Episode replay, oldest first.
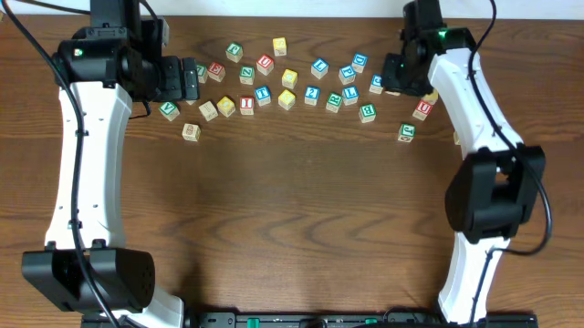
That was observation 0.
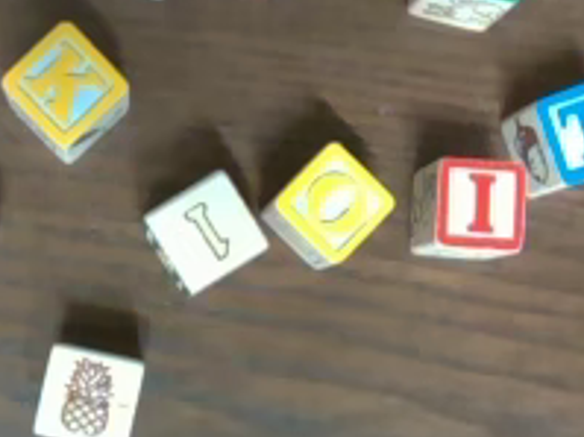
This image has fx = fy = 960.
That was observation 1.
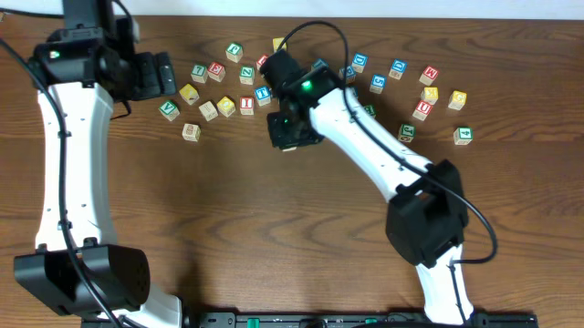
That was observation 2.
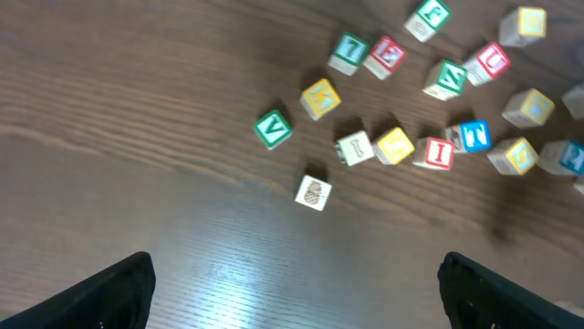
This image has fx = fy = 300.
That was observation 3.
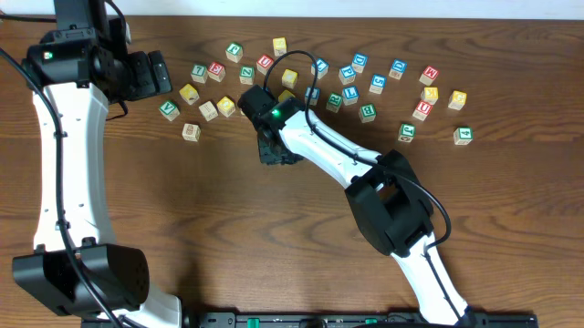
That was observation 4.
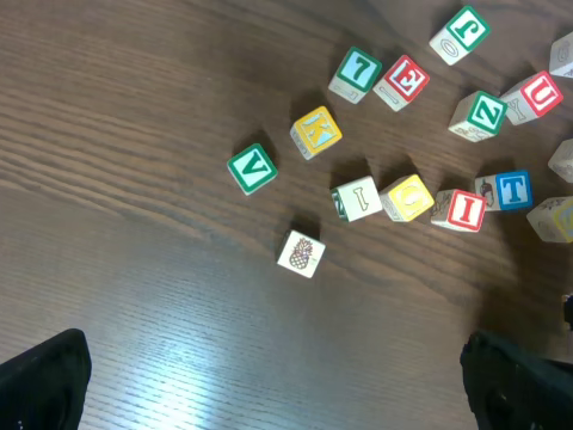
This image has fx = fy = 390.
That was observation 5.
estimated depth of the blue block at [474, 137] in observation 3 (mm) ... 322
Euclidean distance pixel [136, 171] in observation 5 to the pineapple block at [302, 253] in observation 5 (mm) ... 157
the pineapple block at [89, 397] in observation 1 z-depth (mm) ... 294
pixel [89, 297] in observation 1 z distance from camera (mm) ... 328
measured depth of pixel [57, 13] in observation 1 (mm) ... 338
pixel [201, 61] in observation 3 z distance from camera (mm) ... 335
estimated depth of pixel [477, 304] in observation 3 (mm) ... 74
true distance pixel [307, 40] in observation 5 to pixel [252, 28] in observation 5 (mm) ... 50
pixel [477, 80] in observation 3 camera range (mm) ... 341
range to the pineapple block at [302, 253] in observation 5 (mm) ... 311
